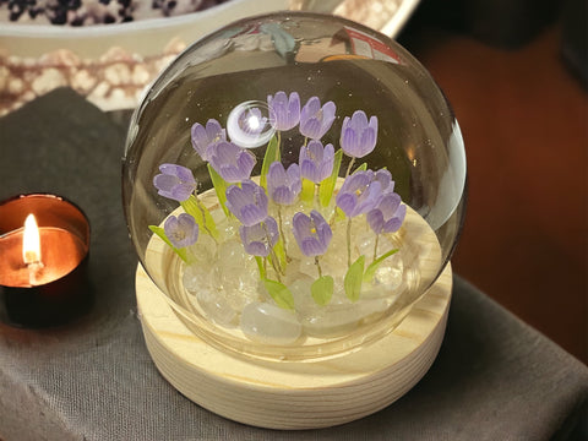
The camera is separated from the wooden base at column 295, row 380 by 42 cm.
Looking through the camera, the green leaf at column 330, row 180 is about 44 cm away.
The Euclidean distance from the candle flame at column 31, row 241 to the green leaf at column 330, row 180 measures 11 cm.
In the real scene, the surface at column 185, row 109 and the green stem at column 283, row 234 are separated by 6 cm, point to point.
The distance separating the glass dome at column 294, row 186 and the white pebble at column 270, row 324 is roughly 5 cm.
The surface at column 430, row 104 and the wooden base at column 295, row 380 are 11 cm apart.
